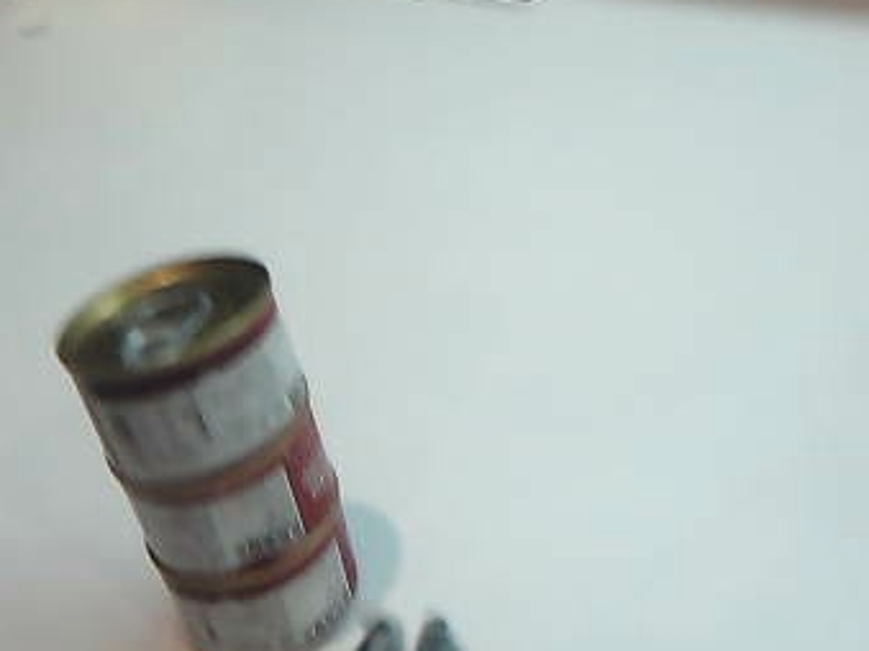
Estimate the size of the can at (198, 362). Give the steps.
True size ~ 4.9 cm
Edges: (90, 414), (279, 324)
Size in the image = sqrt((279 - 90)**2 + (414 - 324)**2) = 209 px
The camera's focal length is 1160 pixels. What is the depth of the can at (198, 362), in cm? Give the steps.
Distance from the camera = focal length * true size / size in the image = 1160 * 4.9 / 209 = 27.2 cm
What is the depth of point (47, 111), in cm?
68.4
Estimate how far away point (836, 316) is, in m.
0.433
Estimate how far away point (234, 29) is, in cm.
76.5
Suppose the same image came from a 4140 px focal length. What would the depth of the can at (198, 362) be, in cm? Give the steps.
Distance from the camera = focal length * true size / size in the image = 4140 * 4.9 / 209 = 97.1 cm
